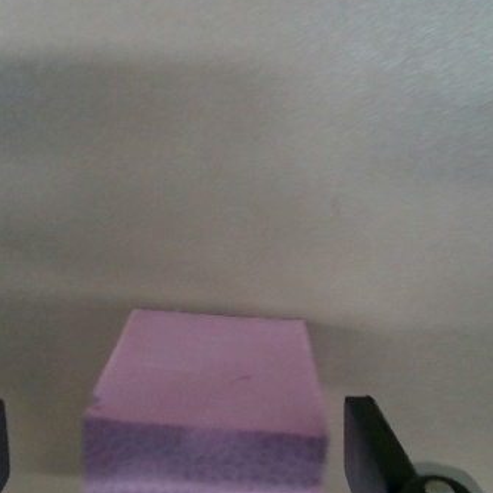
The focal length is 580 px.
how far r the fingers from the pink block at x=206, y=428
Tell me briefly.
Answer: The distance separating the pink block at x=206, y=428 from the fingertips is 1.1in.
